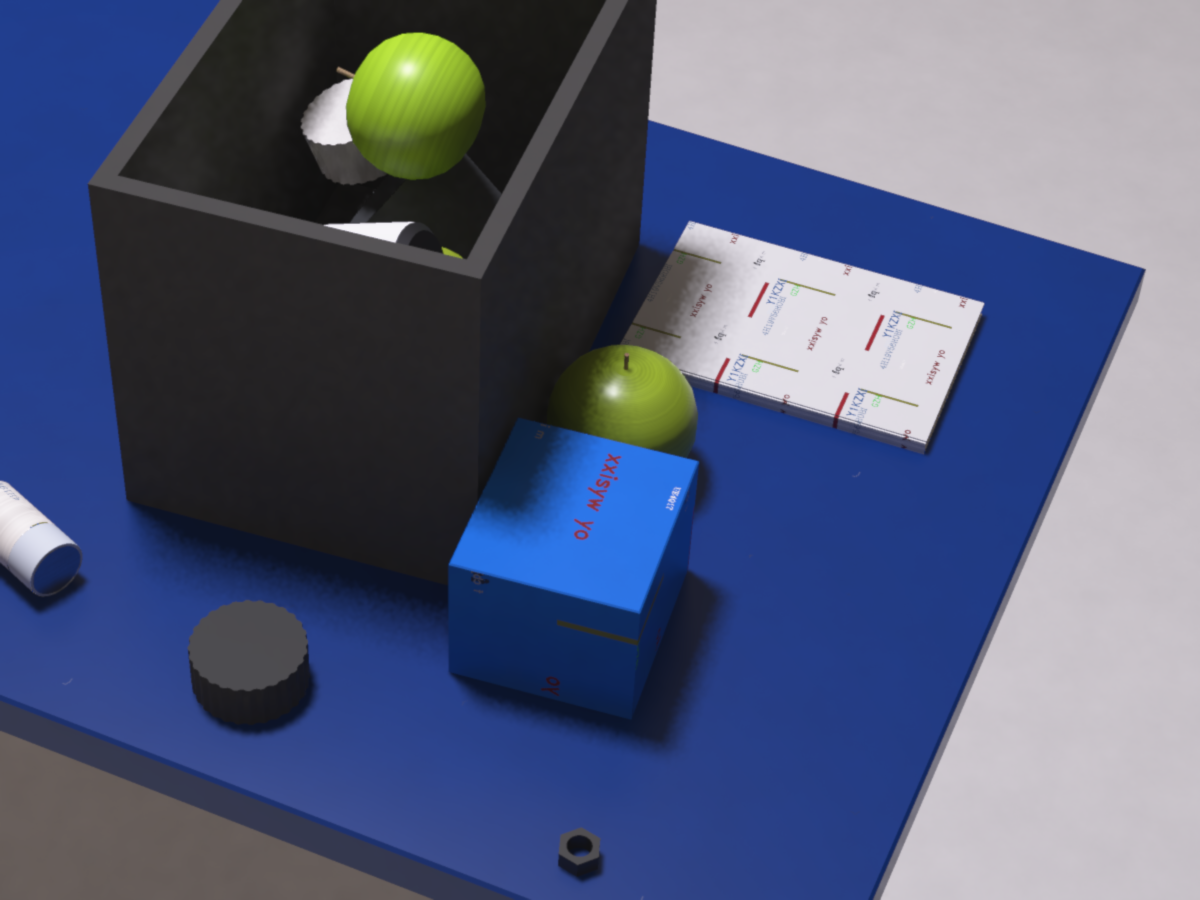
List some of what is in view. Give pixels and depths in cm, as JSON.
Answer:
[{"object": "box", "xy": [571, 567], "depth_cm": 127.8}, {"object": "nut", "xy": [583, 842], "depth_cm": 125.7}]

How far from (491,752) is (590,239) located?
30.4cm

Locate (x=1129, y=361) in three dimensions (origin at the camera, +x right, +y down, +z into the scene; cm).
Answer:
(57.8, -9.7, 285.0)

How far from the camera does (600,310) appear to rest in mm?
1512

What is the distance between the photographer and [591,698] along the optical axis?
4.313ft

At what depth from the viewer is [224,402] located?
4.369 ft

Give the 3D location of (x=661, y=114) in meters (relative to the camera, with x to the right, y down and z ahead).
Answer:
(0.074, -0.402, 3.122)

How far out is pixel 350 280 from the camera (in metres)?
1.245

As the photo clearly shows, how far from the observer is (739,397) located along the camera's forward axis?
1.484 meters

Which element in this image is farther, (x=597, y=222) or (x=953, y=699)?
(x=597, y=222)

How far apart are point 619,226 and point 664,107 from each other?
1652mm

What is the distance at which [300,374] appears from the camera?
1.300m

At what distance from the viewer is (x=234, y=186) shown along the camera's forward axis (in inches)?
56.01

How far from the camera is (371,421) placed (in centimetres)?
130.8

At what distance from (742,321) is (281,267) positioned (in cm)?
35.6

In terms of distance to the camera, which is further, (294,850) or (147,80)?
(294,850)

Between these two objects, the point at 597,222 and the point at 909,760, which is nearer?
the point at 909,760

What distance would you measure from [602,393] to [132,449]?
25.0 centimetres
